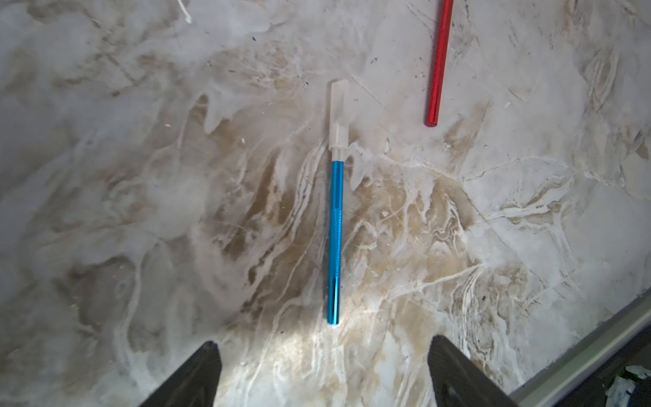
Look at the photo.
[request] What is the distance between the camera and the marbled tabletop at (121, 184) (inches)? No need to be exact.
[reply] 5
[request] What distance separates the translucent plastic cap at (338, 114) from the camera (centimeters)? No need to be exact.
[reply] 16
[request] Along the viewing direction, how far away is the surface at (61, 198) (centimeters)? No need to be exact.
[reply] 12
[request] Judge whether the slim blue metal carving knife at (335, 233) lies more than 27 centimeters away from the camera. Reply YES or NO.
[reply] NO
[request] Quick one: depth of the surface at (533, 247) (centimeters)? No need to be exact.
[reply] 20
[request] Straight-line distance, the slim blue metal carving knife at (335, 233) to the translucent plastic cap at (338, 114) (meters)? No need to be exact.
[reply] 0.07
